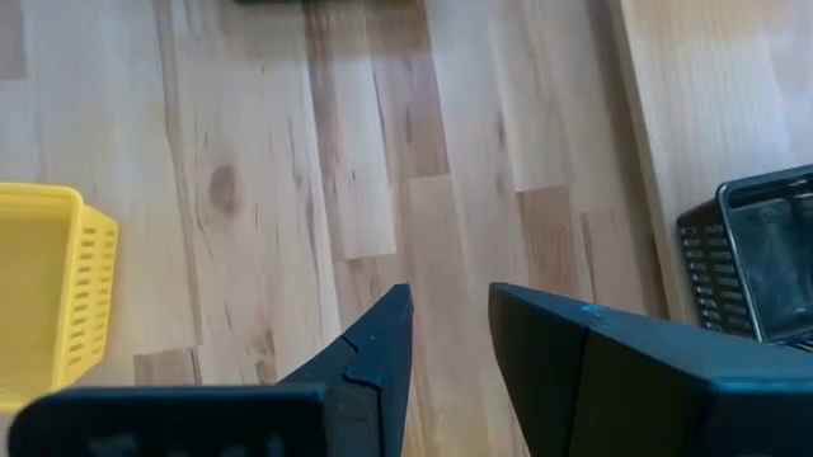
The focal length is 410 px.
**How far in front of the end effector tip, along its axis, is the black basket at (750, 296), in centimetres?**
About 8.8 cm along the axis.

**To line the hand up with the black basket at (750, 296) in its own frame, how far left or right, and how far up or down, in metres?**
It's 0.162 m to the right and 0.049 m down in the gripper's frame.

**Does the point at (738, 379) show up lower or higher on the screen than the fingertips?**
The point at (738, 379) is lower in the image.

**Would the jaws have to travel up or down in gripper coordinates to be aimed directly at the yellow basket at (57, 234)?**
The gripper should go down.

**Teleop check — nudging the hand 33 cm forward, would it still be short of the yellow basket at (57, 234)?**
no

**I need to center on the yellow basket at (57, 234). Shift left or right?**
Should be left.

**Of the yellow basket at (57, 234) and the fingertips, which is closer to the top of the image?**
The yellow basket at (57, 234) is closer to the top edge than the fingertips.

